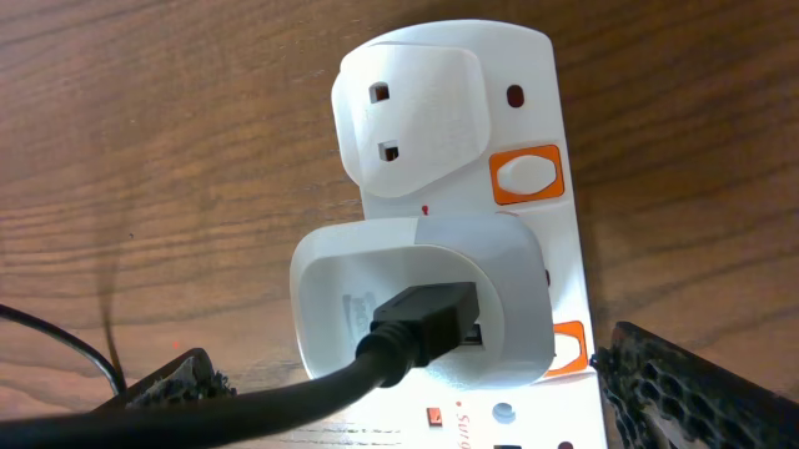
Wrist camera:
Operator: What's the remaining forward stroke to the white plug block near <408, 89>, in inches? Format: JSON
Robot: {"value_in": 2.3}
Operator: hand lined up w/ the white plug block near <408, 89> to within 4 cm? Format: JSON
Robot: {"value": false}
